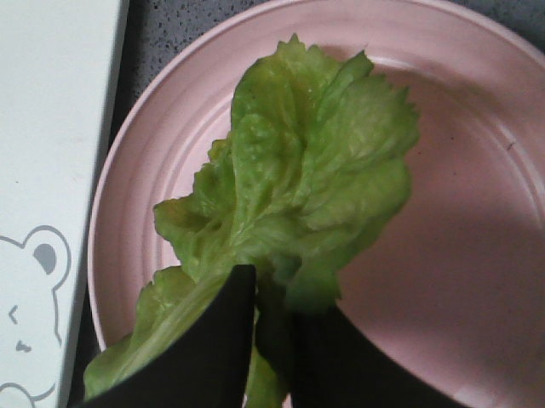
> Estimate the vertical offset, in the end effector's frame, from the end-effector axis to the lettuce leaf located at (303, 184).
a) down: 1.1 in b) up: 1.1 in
b
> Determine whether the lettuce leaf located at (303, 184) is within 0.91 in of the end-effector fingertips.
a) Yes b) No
b
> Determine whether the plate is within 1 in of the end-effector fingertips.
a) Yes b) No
b
